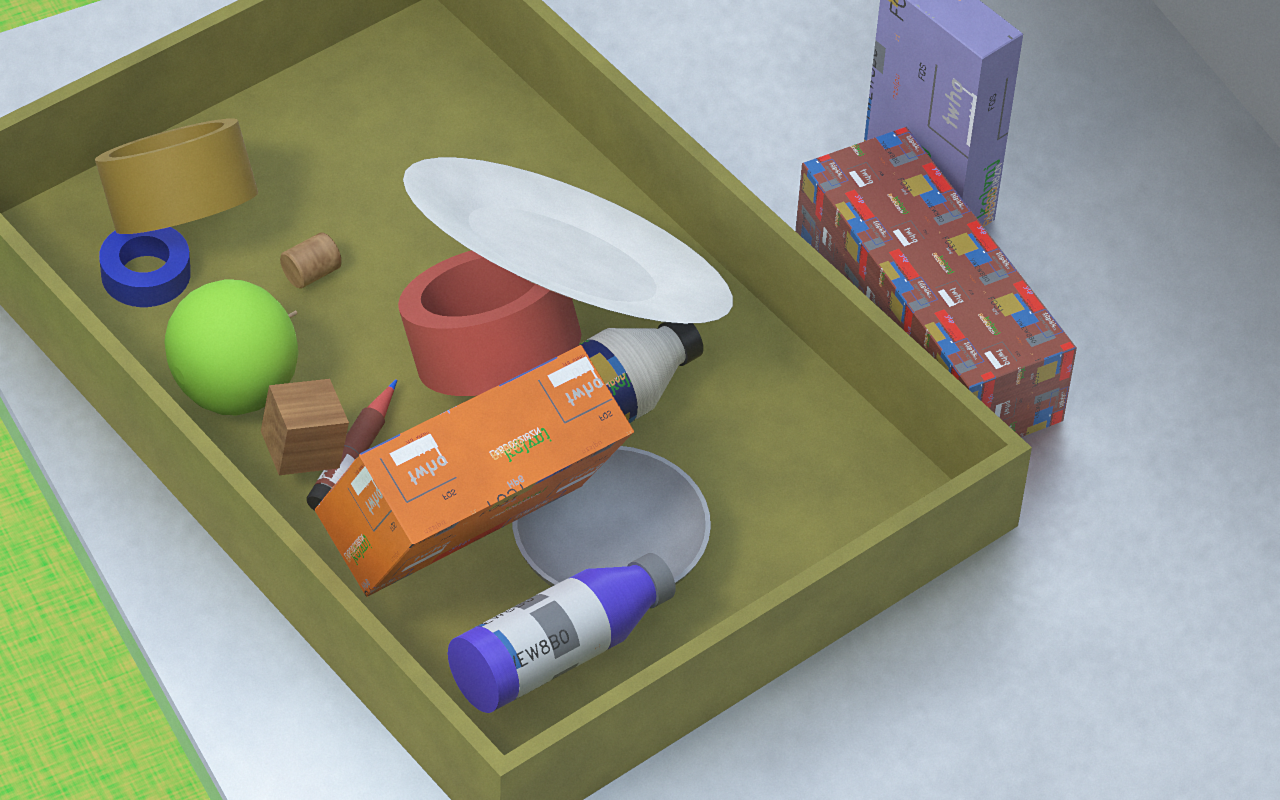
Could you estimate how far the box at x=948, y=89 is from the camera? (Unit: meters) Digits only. 2.49
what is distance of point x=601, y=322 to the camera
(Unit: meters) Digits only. 2.51
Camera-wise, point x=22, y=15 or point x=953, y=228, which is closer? point x=953, y=228
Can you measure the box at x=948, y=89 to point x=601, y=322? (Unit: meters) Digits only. 0.27
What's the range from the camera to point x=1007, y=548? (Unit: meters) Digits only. 2.41
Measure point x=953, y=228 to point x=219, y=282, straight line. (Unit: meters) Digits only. 0.46
